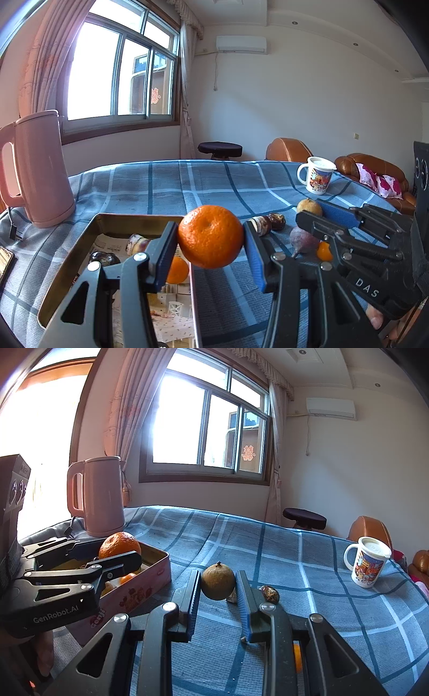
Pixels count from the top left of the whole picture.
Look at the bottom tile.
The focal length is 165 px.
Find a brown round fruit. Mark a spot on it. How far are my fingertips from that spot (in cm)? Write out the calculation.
Where the fingertips would meet: pixel (217, 578), depth ≈ 12.9 cm
Brown round fruit: pixel (217, 580), depth ≈ 10.9 cm
Ahead = object depth − fingertip depth = 10.9 − 12.9 = -2.0 cm
Right of the fingertips ≈ 0.0 cm
Down from the fingertips ≈ -0.3 cm
Straight-line distance = √(ahead² + right² + down²) = √((-2.0)² + 0.0² + (-0.3)²) = 2.0 cm
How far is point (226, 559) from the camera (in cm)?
35.0
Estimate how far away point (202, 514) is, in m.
0.47
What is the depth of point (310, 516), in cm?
180.7
